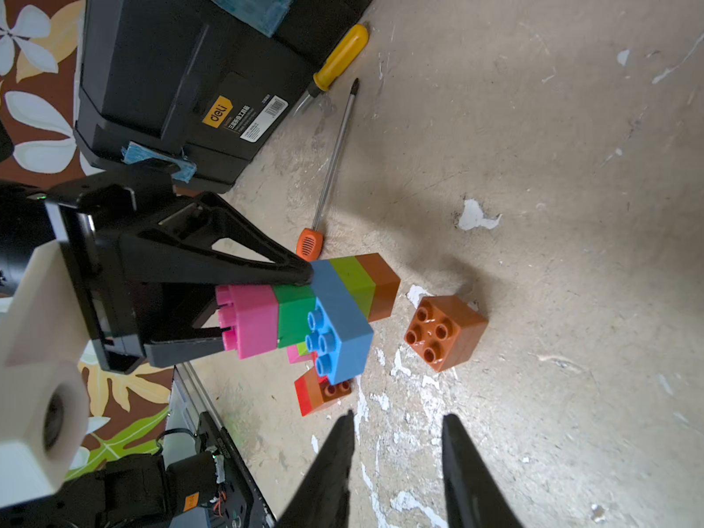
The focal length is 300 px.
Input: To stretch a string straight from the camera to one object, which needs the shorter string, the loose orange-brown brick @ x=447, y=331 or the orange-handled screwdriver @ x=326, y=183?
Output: The loose orange-brown brick
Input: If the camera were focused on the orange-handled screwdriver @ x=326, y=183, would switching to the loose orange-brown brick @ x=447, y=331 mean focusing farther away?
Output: No
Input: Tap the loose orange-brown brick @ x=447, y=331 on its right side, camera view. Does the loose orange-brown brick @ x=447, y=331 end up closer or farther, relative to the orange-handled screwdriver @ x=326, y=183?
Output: Closer
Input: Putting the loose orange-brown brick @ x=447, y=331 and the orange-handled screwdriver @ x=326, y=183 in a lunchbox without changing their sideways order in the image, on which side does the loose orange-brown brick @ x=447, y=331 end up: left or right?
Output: Right
